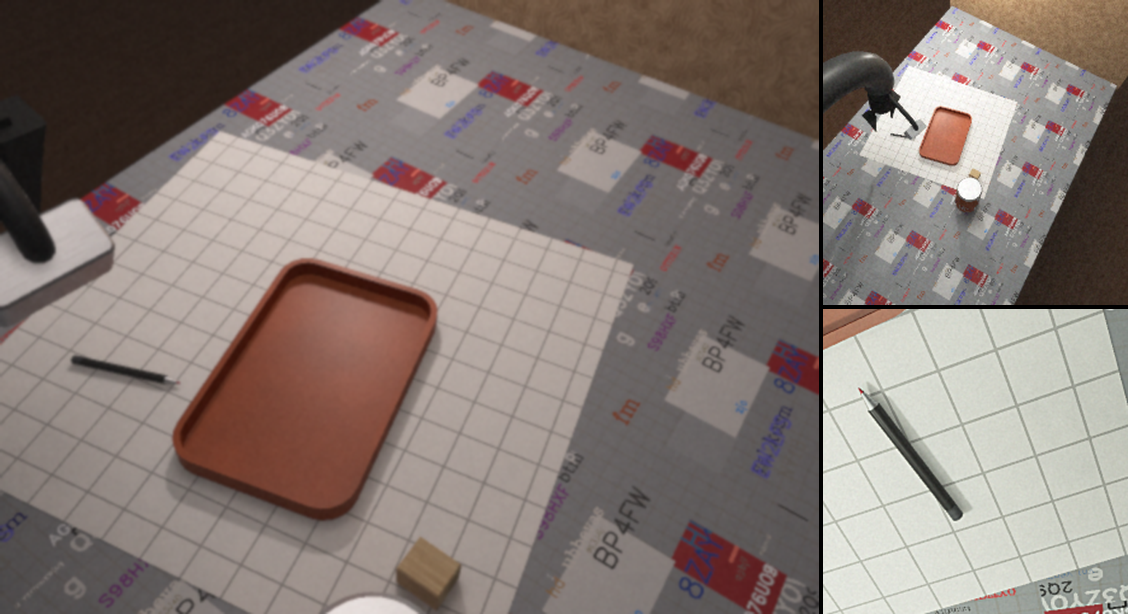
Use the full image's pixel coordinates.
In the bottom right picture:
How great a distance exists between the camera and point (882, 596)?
0.979 feet

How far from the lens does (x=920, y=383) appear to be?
0.774 ft

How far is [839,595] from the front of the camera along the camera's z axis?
0.30m

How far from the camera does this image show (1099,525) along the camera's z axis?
0.874 ft

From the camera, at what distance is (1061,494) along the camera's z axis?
10.19 inches

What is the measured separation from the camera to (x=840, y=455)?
256mm

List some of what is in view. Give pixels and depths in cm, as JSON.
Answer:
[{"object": "pen", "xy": [911, 456], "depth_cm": 24.6}]
